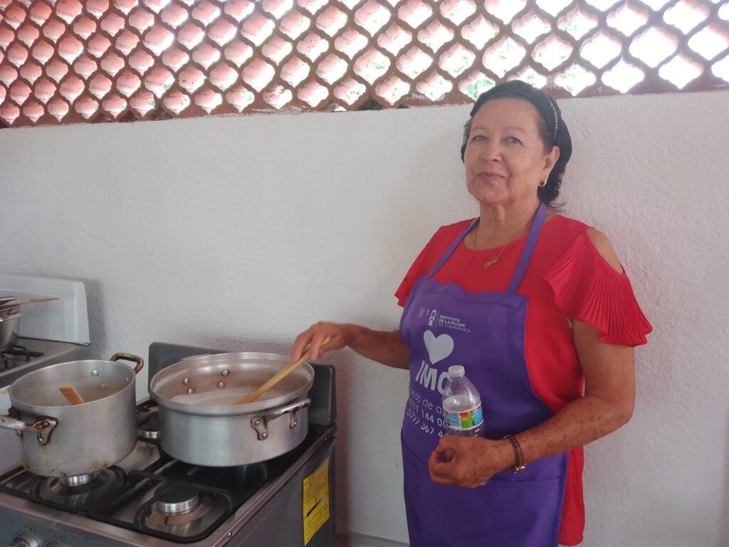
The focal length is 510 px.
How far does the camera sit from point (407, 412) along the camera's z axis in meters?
1.11

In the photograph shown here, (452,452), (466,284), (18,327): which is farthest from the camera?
(18,327)

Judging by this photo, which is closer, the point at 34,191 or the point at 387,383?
the point at 387,383

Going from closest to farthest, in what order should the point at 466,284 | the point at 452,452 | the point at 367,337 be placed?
the point at 452,452 < the point at 466,284 < the point at 367,337

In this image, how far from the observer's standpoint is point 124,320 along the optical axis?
161 centimetres

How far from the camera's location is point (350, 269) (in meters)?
1.34

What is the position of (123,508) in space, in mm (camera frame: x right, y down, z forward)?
(-430, 420, 915)

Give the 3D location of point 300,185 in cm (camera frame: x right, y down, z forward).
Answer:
(-17, -23, 135)

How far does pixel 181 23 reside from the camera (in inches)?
56.8

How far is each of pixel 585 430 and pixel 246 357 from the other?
739 mm

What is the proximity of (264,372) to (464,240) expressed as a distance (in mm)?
553

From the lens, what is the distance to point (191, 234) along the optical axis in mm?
1491

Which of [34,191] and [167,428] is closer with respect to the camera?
[167,428]

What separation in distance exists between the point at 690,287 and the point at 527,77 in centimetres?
58

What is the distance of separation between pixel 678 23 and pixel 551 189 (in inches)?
17.0

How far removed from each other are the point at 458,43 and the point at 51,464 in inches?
47.0

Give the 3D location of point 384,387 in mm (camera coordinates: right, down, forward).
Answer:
(51, 298, 1345)

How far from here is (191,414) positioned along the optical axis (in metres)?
0.91

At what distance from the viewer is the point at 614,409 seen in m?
0.85

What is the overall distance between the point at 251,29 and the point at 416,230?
2.33 feet

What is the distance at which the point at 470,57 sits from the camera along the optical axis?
122 centimetres

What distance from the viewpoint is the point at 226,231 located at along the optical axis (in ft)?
4.76
